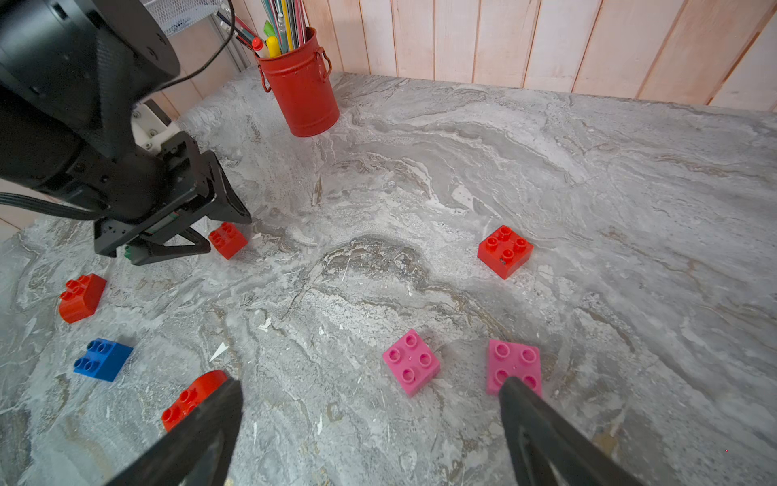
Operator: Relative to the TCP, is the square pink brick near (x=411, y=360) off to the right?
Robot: yes
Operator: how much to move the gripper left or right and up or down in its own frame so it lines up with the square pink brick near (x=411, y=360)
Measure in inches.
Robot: Shift 1.1 inches right and 3.2 inches down.
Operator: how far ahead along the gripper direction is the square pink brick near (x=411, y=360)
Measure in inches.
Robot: 3.3 inches or so.
